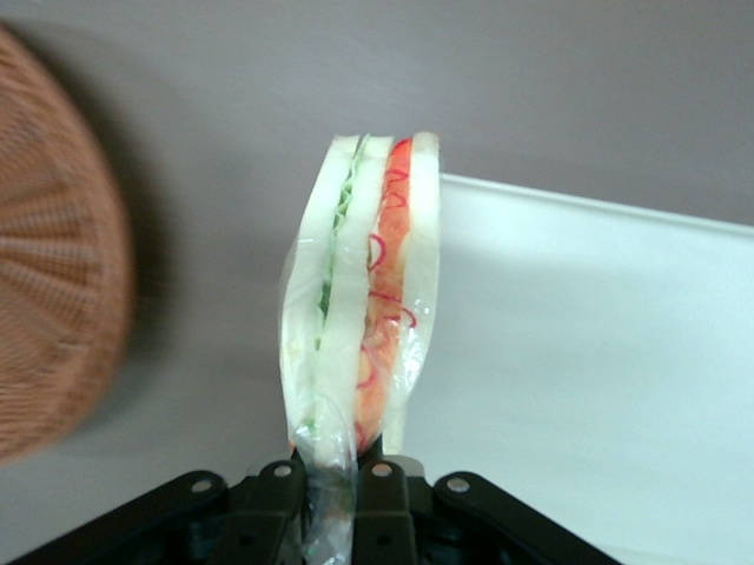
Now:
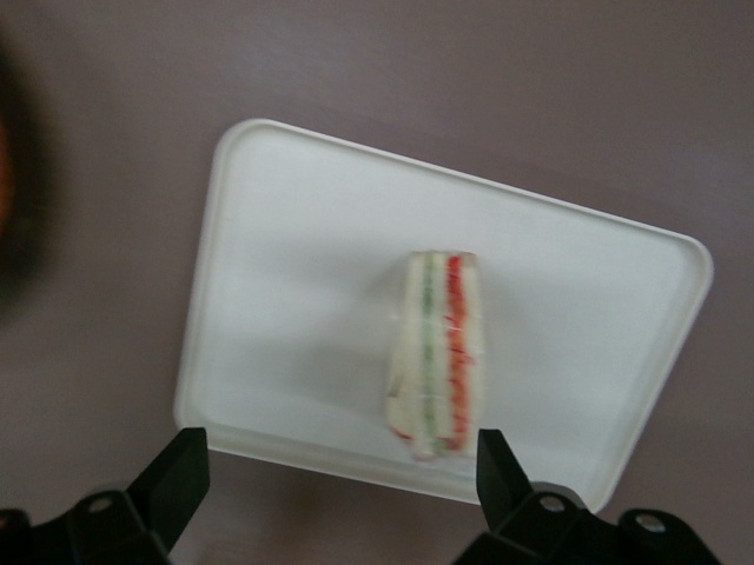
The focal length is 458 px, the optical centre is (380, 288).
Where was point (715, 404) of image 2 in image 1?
out of view
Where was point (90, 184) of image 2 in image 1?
[204, 251]
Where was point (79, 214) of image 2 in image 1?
[193, 285]
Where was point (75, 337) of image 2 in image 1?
[193, 415]
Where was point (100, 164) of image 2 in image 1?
[214, 229]
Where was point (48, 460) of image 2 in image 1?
hidden
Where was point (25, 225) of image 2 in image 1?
[139, 301]
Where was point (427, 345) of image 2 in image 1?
moved
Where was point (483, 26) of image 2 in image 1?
[649, 28]
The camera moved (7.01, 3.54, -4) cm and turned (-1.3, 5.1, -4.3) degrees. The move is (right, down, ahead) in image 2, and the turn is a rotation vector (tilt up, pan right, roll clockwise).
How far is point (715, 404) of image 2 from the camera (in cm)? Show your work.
In image 1: out of view, so can't triangulate
Depth by eye ~ 38.7 cm
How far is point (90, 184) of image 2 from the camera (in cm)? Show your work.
In image 1: (204, 251)
Lens distortion: small
Corrected for the turn = (204, 251) rotated by (1.3, -5.1, 4.3) degrees = (159, 224)
Parallax in x = 159 - 90 = 69 px
Pixels from centre = 159 - 380 = -221 px
Depth = (focal length * move right - pixels from centre * move ahead) / parallax = (458 * 7.01 - (-221) * (-4)) / 69 = (3210.58 - 884) / 69 = 2326.58 / 69 = 33.7 cm
